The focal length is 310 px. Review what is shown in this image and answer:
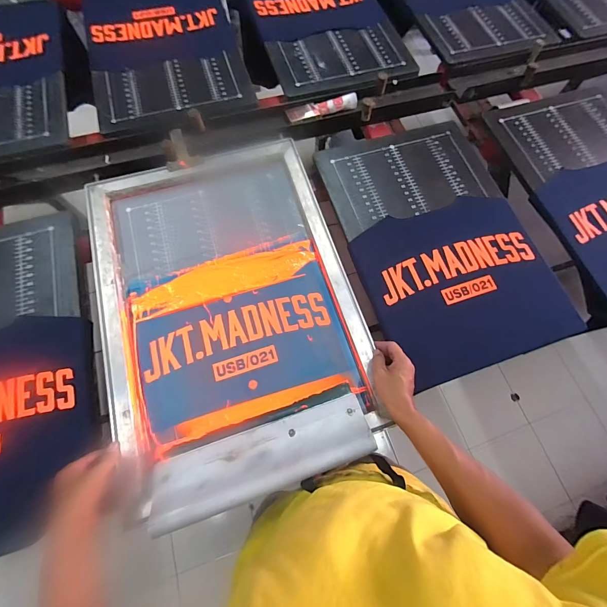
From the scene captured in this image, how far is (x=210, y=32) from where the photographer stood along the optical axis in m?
0.877

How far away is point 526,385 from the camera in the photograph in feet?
4.202

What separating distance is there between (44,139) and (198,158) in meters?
0.381

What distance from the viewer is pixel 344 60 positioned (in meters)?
0.841

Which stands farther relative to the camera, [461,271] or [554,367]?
[554,367]

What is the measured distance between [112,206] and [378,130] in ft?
2.150

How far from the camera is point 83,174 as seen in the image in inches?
28.32

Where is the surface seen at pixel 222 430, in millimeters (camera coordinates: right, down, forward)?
(-135, 214, 550)

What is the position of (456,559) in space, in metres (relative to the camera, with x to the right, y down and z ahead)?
(0.122, 0.201, 0.249)

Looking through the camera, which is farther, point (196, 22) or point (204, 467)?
point (196, 22)

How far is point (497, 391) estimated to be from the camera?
128.5 cm

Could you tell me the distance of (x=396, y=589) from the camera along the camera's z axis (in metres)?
0.242

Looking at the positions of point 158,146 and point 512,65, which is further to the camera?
point 512,65

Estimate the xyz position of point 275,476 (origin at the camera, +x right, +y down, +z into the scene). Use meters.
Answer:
(-0.041, 0.260, 0.488)

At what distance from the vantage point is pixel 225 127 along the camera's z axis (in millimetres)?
740

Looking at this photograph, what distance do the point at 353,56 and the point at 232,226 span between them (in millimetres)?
621

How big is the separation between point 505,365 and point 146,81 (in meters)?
1.604

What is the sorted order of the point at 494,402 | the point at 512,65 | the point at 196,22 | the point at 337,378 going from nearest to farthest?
the point at 337,378
the point at 512,65
the point at 196,22
the point at 494,402

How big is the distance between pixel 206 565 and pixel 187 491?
960 mm

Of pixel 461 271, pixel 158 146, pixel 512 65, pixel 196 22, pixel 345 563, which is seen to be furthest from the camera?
pixel 196 22

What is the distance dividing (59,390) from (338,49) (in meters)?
1.059

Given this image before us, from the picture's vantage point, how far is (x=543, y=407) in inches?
49.37

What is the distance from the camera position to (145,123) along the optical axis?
2.487 ft
